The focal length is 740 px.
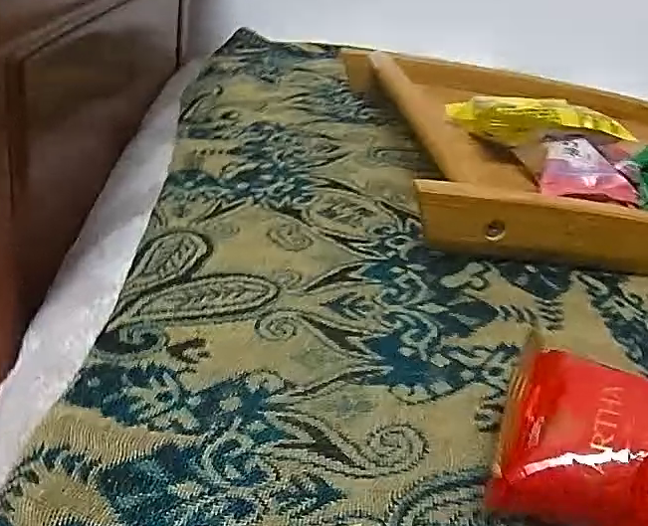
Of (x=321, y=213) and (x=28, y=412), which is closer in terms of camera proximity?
(x=28, y=412)

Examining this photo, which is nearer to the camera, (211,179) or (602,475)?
(602,475)

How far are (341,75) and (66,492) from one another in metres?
0.437

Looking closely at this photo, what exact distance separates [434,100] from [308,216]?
19.2 cm

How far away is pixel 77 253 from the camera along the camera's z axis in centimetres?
32.7

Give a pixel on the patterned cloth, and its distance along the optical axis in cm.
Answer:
[283, 322], 24.3 cm

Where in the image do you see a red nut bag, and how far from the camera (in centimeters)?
(636, 461), 16.0 centimeters

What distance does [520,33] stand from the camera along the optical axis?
72.3cm

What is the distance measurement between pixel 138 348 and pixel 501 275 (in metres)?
0.139

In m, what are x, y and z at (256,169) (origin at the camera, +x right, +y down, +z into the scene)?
(-0.032, -0.046, 0.363)

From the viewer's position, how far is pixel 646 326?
26.2cm

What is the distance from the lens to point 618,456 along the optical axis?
0.530 feet

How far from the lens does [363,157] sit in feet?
1.238

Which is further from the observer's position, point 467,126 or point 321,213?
point 467,126

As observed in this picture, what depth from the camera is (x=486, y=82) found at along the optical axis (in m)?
0.506

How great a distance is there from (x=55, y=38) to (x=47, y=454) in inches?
6.91

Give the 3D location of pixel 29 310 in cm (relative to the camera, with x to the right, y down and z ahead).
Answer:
(-11.9, 1.7, 28.5)

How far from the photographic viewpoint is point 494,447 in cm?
19.9

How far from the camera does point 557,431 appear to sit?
17.0 centimetres
